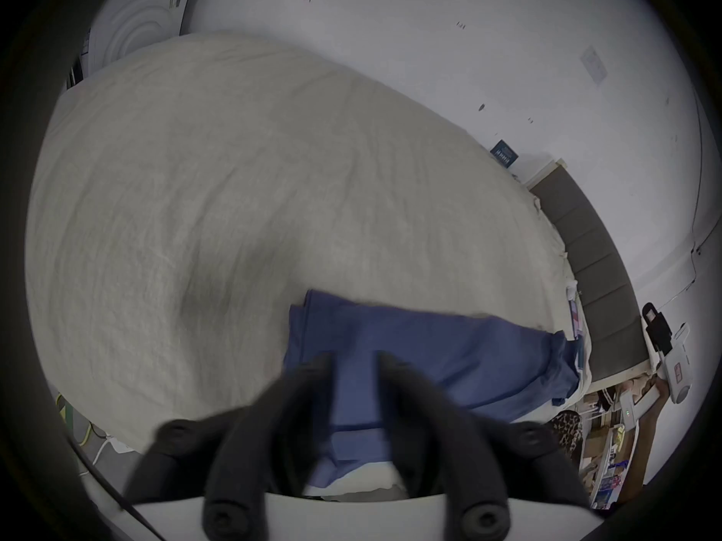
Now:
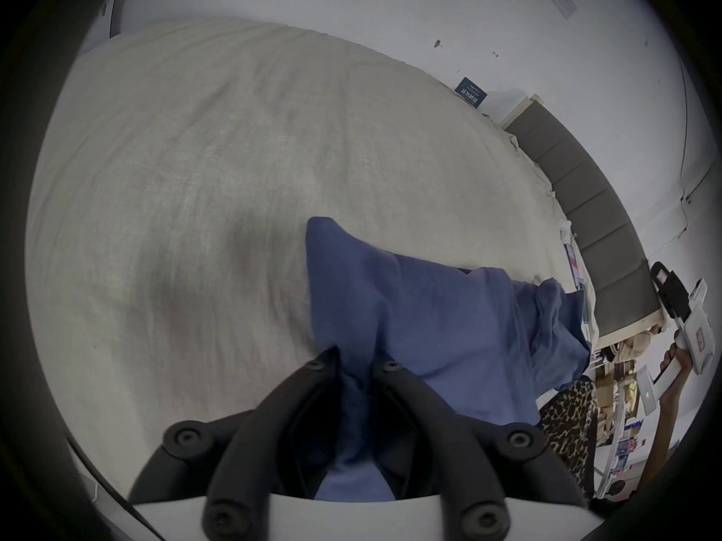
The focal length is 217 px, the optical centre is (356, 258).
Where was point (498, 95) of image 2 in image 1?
[528, 158]
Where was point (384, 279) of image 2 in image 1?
[459, 320]
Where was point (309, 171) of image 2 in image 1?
[422, 251]
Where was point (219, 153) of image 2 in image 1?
[373, 230]
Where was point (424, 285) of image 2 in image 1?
[475, 325]
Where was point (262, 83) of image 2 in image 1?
[378, 164]
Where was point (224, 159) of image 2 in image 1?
[378, 236]
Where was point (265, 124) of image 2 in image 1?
[392, 209]
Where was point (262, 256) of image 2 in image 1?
[407, 303]
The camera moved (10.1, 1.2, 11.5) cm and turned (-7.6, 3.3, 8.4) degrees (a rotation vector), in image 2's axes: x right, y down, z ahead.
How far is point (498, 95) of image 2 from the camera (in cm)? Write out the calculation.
In image 1: (528, 158)
Lens distortion: too large to triangulate
Depth ≈ 79.1 cm
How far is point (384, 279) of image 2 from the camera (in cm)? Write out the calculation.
In image 1: (459, 320)
Lens distortion: too large to triangulate
Depth ≈ 13.7 cm
